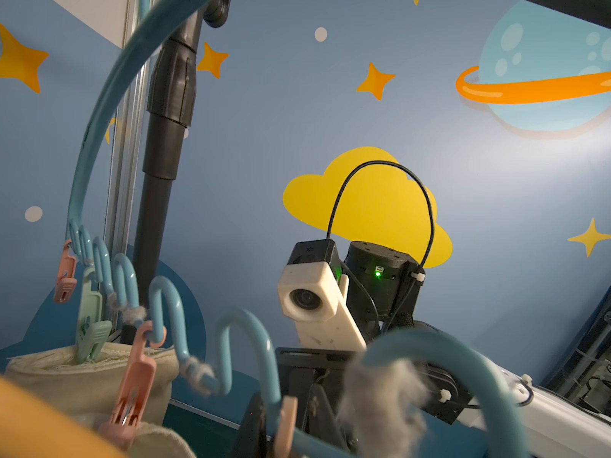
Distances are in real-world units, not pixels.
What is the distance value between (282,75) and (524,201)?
1.560 ft

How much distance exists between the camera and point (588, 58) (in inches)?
18.25

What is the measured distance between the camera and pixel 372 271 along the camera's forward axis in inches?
9.45

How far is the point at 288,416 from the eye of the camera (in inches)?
2.83

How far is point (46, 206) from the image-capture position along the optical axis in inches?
14.69

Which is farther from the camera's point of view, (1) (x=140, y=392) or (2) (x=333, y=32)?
(2) (x=333, y=32)

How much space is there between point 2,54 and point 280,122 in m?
0.36

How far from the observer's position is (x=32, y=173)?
34.1cm

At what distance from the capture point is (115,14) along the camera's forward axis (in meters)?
0.41

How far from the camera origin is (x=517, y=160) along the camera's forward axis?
1.586 ft

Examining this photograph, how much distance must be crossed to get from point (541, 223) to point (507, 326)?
19.7 centimetres

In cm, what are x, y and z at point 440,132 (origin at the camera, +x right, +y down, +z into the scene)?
(23.1, -15.3, 47.8)

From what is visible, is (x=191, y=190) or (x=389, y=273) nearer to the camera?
(x=389, y=273)

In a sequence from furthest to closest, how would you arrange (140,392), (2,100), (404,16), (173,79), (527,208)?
(527,208)
(404,16)
(2,100)
(173,79)
(140,392)

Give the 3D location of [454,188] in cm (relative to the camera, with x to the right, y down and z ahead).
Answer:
(26.5, -6.5, 49.3)

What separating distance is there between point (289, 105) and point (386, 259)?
0.35 meters

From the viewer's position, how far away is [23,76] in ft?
1.01

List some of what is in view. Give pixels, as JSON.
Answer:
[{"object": "green clip", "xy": [91, 317]}]
